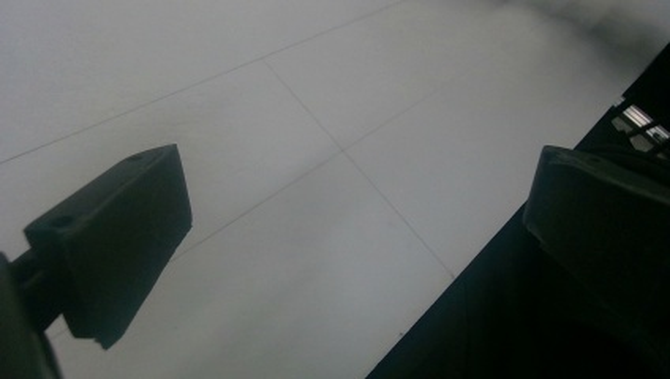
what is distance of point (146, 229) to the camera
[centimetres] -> The depth is 7.1 centimetres.
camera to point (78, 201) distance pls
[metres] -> Close to 0.062 metres.
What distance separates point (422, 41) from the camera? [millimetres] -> Roughly 301 millimetres from the viewpoint.
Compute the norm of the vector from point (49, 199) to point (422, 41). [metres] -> 0.289 metres
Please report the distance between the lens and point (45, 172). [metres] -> That's 0.176 metres.
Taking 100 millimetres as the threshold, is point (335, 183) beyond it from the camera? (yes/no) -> yes
